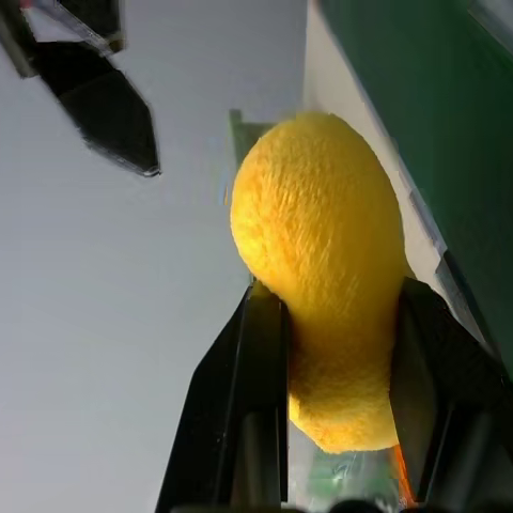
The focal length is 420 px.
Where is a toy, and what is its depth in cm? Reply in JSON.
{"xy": [323, 277], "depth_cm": 7.5}
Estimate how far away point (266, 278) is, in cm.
8.0
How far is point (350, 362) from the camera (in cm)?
8.2
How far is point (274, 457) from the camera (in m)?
0.07
